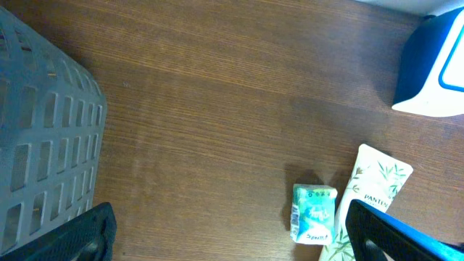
What is the true length of the packet @ (312, 212), not its size in pixels? Use a full sentence. -> The true length of the packet @ (312, 212), not its pixel size, is 3.0 inches.
If I'm looking through this camera, how far away is the tube @ (371, 183)? Use a full sentence. -> Seen from the camera, the tube @ (371, 183) lies at a depth of 12.2 inches.
Does the width of the packet @ (312, 212) exceed 1 inch? Return a boolean. -> True
Checking: how far is the packet @ (312, 212) from my camera right now? Tell me briefly. -> The depth of the packet @ (312, 212) is 11.7 inches.
Camera distance of the scanner @ (437, 69)? Tell me briefly. -> The depth of the scanner @ (437, 69) is 10.7 inches.
